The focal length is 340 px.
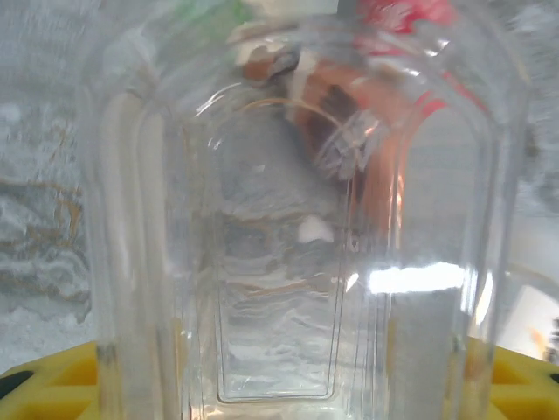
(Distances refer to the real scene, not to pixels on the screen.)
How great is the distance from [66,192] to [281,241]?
12.0cm

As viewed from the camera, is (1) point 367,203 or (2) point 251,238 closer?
(2) point 251,238

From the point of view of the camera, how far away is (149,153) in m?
0.200

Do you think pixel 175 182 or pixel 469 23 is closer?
pixel 175 182

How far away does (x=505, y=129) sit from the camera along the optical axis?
26.9 cm

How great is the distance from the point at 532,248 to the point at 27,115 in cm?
33.9

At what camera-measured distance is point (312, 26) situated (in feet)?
0.737

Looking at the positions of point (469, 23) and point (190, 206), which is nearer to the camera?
point (190, 206)

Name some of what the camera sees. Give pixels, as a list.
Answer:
- clear bottle [289, 262]

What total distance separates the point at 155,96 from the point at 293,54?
9.0 centimetres

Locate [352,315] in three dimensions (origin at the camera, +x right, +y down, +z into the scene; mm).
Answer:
(42, 64, 208)

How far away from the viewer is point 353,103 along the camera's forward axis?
0.228 m

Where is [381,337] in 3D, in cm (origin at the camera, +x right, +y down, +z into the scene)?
(5.9, 7.7, 20.7)

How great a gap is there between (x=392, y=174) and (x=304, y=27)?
114 mm

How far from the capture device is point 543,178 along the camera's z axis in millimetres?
267

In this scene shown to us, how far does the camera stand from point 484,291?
23.4cm

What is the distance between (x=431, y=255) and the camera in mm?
228

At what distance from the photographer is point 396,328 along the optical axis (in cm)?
20.8
